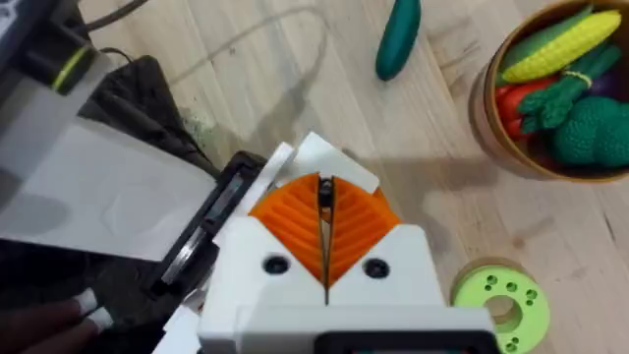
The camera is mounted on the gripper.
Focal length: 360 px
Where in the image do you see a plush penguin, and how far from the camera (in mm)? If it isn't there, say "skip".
skip
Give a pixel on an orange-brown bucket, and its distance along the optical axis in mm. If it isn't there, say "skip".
[511, 147], 279 mm
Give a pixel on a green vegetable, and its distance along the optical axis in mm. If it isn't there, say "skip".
[399, 36], 350 mm
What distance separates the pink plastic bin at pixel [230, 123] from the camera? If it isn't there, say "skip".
skip
